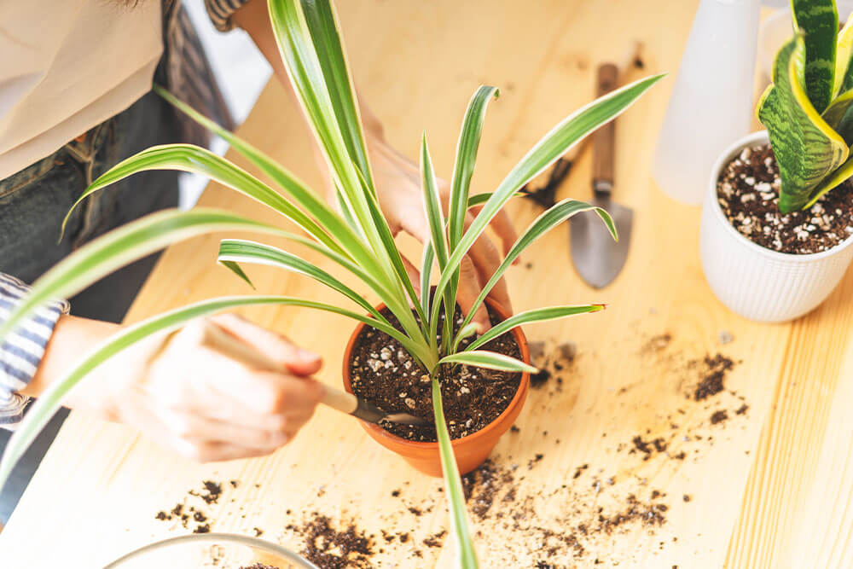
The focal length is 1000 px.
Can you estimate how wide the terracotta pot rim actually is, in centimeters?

12 centimeters

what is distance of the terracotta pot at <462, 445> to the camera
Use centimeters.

69 centimeters

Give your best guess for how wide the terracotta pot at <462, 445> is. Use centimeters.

13 centimeters

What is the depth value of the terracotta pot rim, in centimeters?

68 centimeters

